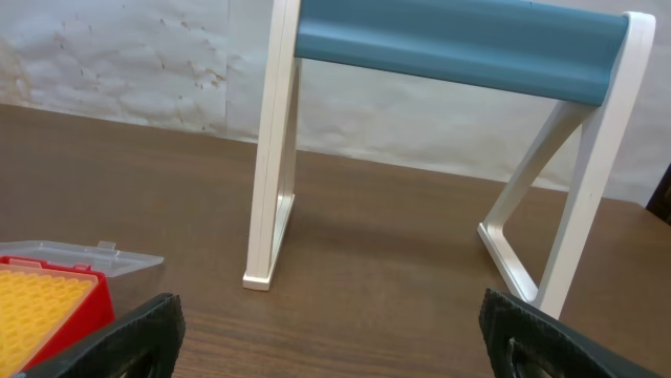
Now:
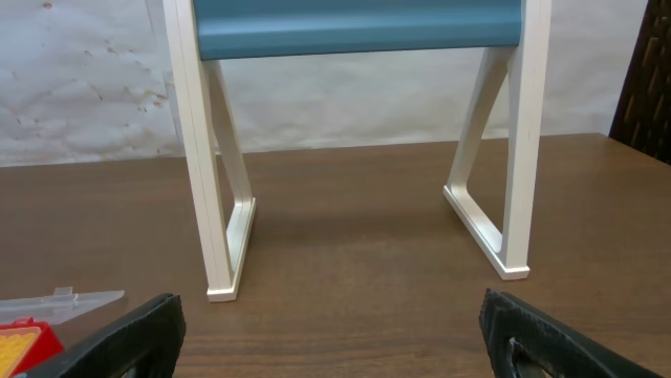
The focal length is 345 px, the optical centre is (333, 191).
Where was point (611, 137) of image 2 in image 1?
[648, 209]
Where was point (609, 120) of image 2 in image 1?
[649, 192]
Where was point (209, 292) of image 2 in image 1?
[245, 277]
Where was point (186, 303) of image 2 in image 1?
[218, 285]
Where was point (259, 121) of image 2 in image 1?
[307, 120]
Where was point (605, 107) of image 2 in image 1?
[648, 179]
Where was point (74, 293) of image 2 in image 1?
[117, 249]
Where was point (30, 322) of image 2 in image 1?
[88, 270]
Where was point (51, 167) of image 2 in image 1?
[100, 122]
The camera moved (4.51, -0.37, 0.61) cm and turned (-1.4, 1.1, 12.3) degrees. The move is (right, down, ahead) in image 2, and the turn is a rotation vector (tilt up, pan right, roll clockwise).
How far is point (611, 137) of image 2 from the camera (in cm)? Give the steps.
In image 1: (648, 209)
Lens distortion: small
Without the rotation = (648, 209) rotated by (1.4, -1.1, -12.3) degrees = (632, 135)
Shift in x = 632 - 611 = 21 px
Pixels from centre = 632 - 333 = 299 px
Depth = (focal length · move right - pixels from centre · move ahead) / shift = (345 · 4.51 - 299 · 0.61) / 21 = (1555.95 - 182.39) / 21 = 1373.56 / 21 = 65.4 cm
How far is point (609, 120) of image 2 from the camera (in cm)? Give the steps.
In image 1: (649, 192)
Lens distortion: small
Without the rotation = (649, 192) rotated by (1.4, -1.1, -12.3) degrees = (630, 118)
Shift in x = 630 - 609 = 21 px
Pixels from centre = 630 - 333 = 297 px
Depth = (focal length · move right - pixels from centre · move ahead) / shift = (345 · 4.51 - 297 · 0.61) / 21 = (1555.95 - 181.17) / 21 = 1374.78 / 21 = 65.5 cm
